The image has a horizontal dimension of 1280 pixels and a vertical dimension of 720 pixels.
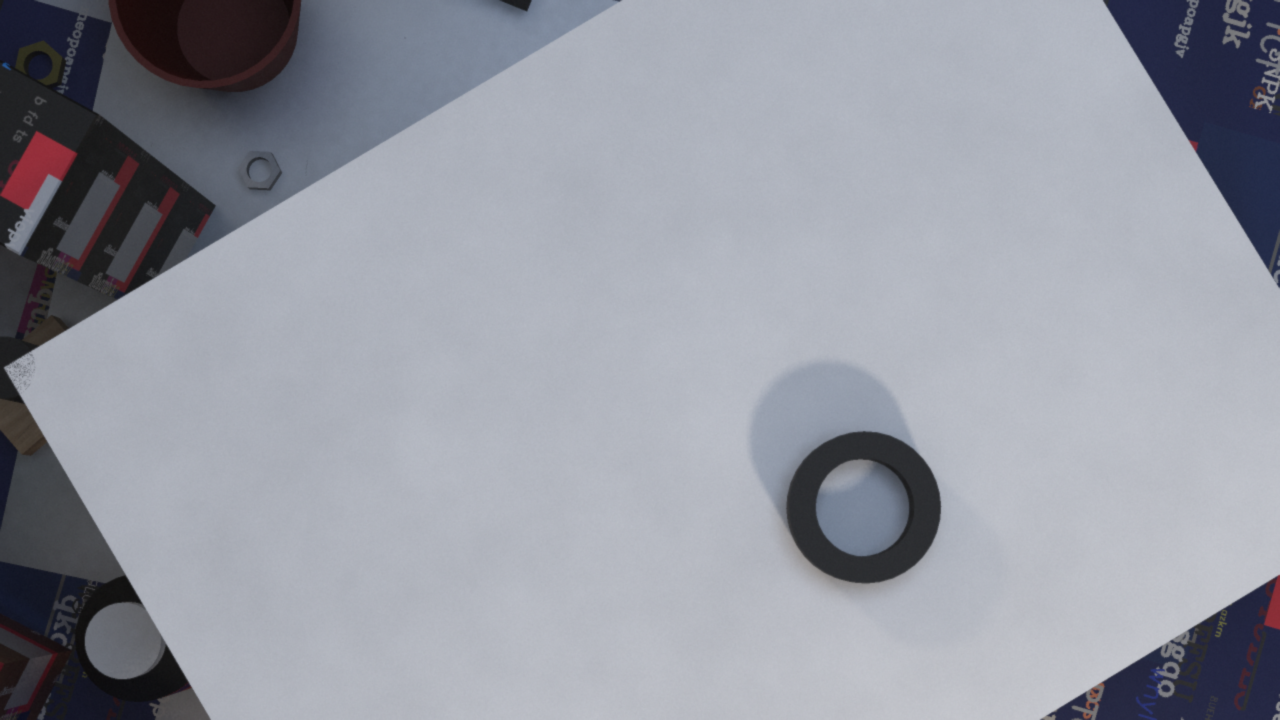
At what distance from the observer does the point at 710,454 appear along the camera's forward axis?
1.018 metres

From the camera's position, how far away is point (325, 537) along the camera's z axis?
1.017 m

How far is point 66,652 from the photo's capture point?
4.343 ft

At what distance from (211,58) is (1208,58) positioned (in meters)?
0.438

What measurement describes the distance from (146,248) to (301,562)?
0.277m

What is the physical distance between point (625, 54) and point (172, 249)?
0.345m

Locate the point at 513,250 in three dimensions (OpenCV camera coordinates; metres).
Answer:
(-0.042, -0.036, 1.022)

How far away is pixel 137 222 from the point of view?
3.968 feet

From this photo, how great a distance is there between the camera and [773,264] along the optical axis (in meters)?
1.022

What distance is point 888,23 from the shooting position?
1.027 meters

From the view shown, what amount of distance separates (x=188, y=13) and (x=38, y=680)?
0.977 ft

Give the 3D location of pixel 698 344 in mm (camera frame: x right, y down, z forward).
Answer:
(19, -5, 1020)

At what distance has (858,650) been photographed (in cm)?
101.4

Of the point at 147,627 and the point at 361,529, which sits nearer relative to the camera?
the point at 361,529

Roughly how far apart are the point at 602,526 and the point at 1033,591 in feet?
0.473

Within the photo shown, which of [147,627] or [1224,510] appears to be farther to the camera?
[147,627]

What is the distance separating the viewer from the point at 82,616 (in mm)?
1245

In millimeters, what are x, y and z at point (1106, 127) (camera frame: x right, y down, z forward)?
(156, -78, 1024)

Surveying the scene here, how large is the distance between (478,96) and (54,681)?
430 millimetres

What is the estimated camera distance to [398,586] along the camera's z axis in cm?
101.6
